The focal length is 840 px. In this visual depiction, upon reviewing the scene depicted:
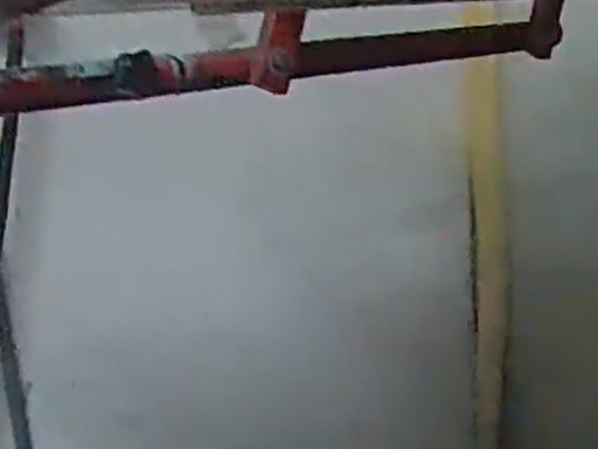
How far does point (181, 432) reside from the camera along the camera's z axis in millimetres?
1422

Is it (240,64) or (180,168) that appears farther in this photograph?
(180,168)

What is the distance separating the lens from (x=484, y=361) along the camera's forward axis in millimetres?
1841

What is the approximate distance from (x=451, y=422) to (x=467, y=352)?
0.161m

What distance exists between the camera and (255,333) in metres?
1.505

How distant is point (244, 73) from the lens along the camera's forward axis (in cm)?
58.5

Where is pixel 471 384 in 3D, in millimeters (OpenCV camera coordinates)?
(388, 359, 1842)

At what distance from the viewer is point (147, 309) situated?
134.1 centimetres

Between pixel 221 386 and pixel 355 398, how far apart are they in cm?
34.7

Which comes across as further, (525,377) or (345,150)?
(525,377)

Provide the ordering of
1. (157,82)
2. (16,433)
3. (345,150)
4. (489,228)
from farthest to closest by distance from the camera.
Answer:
(489,228) > (345,150) > (16,433) > (157,82)

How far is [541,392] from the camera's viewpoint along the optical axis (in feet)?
5.948

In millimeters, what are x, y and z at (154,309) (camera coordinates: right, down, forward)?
(-227, 135, 1351)

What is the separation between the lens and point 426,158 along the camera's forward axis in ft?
5.418

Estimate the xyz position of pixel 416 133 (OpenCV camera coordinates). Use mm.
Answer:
(229, -176, 1625)

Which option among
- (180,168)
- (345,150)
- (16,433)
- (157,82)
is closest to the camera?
(157,82)

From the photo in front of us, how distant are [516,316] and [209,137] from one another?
83.1 cm

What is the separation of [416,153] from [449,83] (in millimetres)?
148

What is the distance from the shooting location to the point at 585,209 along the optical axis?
1.666 m

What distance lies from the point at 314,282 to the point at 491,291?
1.468 ft

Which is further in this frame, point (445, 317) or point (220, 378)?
point (445, 317)

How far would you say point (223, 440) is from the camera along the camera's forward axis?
1.472 m

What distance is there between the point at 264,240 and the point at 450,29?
0.824 metres
